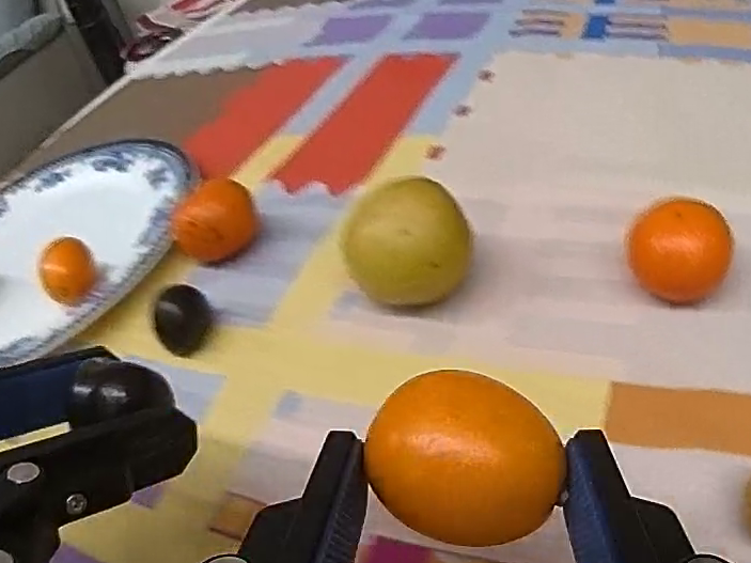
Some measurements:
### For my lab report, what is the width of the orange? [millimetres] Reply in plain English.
Maybe 36 millimetres.

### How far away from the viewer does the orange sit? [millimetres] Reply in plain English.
About 103 millimetres.

